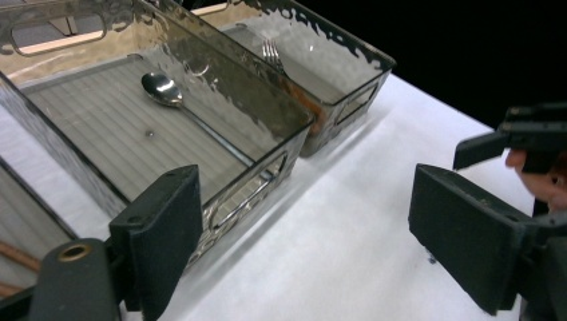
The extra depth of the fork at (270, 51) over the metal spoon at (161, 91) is 0.132 m.
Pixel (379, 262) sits 0.257 m from the camera.
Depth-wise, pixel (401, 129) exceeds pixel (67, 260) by 0.339 m.
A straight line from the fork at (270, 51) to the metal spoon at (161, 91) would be 0.198 m long.
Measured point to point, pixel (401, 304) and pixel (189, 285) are 0.170 m apart.
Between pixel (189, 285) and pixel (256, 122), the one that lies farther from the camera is pixel (256, 122).
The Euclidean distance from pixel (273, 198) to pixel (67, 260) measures 0.220 m.
